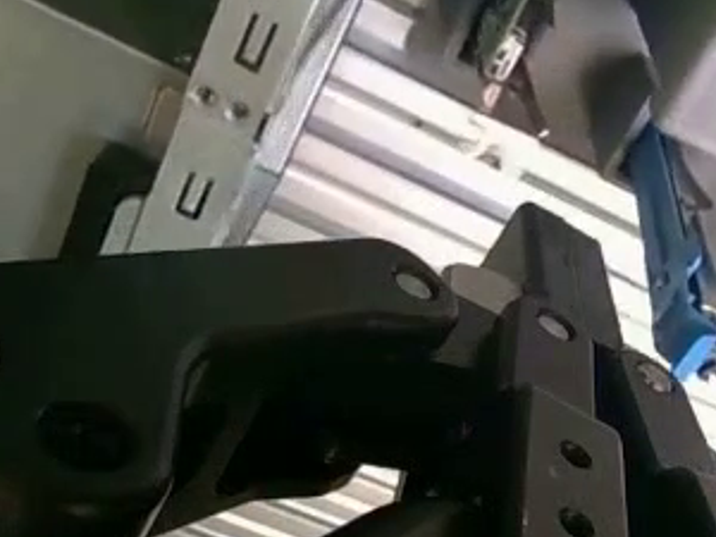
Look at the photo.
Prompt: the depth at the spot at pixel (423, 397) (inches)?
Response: Roughly 4.3 inches from the viewpoint.

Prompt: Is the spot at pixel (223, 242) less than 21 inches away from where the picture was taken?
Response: yes

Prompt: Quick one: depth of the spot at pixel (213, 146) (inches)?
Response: 8.0 inches or so.

